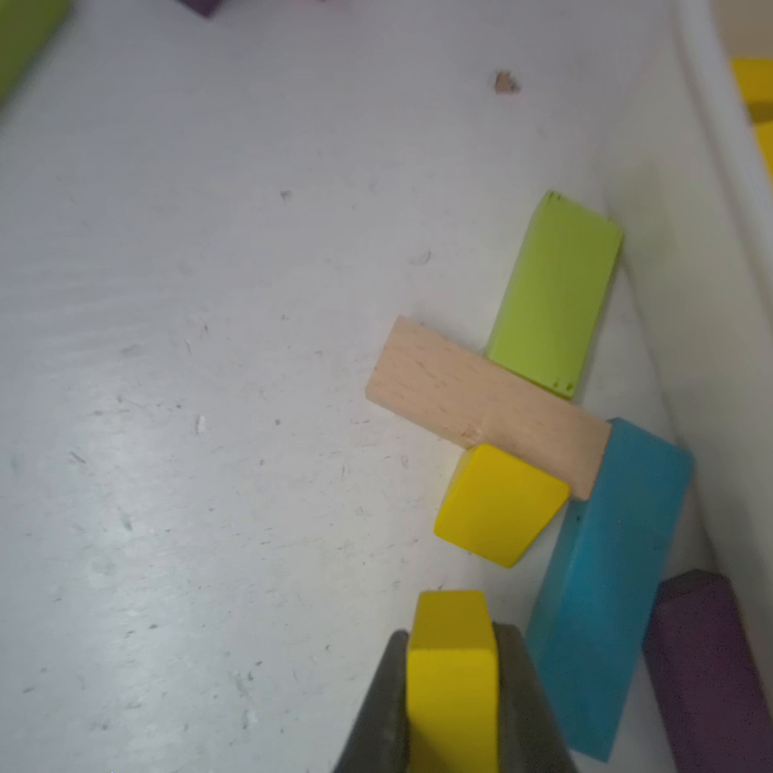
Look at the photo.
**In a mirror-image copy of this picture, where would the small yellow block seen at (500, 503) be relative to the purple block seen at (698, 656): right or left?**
Right

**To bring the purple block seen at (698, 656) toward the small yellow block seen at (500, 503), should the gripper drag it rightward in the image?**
No

